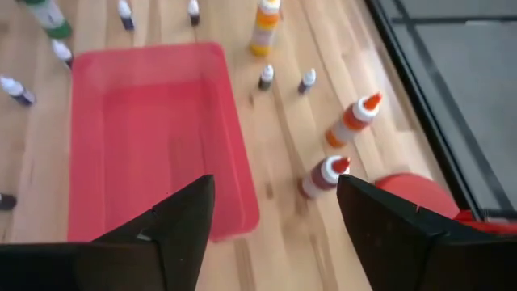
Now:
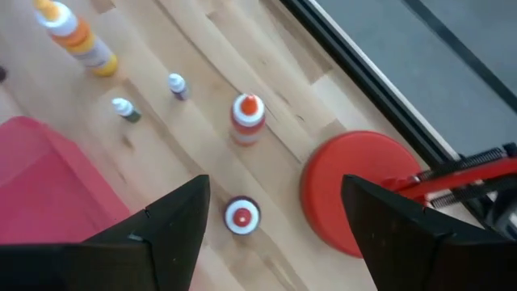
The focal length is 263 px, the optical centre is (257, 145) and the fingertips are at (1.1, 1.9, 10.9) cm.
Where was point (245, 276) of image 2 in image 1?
[290, 240]
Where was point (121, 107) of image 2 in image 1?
[269, 71]
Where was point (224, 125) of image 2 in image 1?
[322, 127]
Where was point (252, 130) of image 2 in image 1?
[358, 125]
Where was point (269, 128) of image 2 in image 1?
[355, 145]
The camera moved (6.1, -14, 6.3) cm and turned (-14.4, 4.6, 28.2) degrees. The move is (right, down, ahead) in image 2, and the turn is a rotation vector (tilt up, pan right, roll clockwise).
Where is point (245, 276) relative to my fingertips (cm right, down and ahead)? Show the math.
In image 1: (290, 240)
Lens distortion: small
With the camera's turn undone = (290, 240) rotated by (14.4, -4.6, -28.2) degrees = (291, 152)
Shift in y = 152 - 276 = -124 px
Pixels from centre = 152 - 145 = 7 px
Depth = (focal length × move down - pixels from centre × move ahead) / shift = (263 × (-14) - 7 × 6.3) / (-124) = (-3682 - 44.1) / (-124) = -3726.1 / (-124) = 30.0 cm
Right of the camera ≈ -1.4 cm
Down from the camera ≈ 15.1 cm
From the fingertips = (right, down, depth) - fingertips = (-1.4, 15.1, 30.0) - (1.1, 1.9, 10.9) = (-2.5, 13.2, 19.1) cm
Is that point where the fingertips would close? no
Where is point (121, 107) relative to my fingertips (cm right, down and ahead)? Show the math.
In image 1: (269, 71)
Lens distortion: small
With the camera's turn undone = (269, 71) rotated by (14.4, -4.6, -28.2) degrees = (191, 4)
Shift in y = 4 - 107 = -103 px
Pixels from centre = 4 - 145 = -141 px
Depth = (focal length × move down - pixels from centre × move ahead) / shift = (263 × (-14) - (-141) × 6.3) / (-103) = (-3682 - (-888.3)) / (-103) = -2793.7 / (-103) = 27.1 cm
Right of the camera = (x - centre x) × depth / focal length = (121 - 257) × 27.1 / 263 = -14.0 cm
Down from the camera = (y - centre y) × depth / focal length = (107 - 145) × 27.1 / 263 = -3.9 cm
From the fingertips = (right, down, depth) - fingertips = (-14.0, -3.9, 27.1) - (1.1, 1.9, 10.9) = (-15.1, -5.8, 16.2) cm
Is that point where the fingertips would close? no
